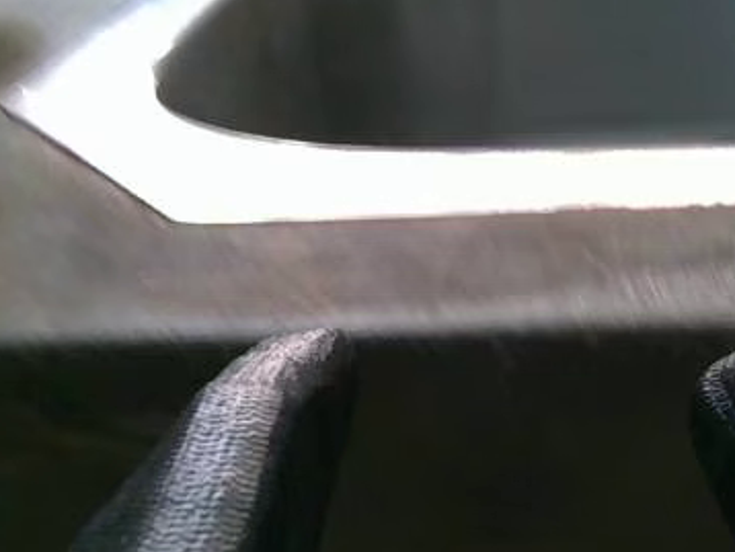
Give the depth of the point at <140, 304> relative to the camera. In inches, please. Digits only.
5.1
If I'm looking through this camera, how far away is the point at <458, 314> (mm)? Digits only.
117
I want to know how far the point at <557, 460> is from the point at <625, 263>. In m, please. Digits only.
0.032
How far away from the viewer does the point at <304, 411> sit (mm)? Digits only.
85
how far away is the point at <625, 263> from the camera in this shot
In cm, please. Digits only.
12.2
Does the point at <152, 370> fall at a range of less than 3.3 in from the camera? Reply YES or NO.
NO.
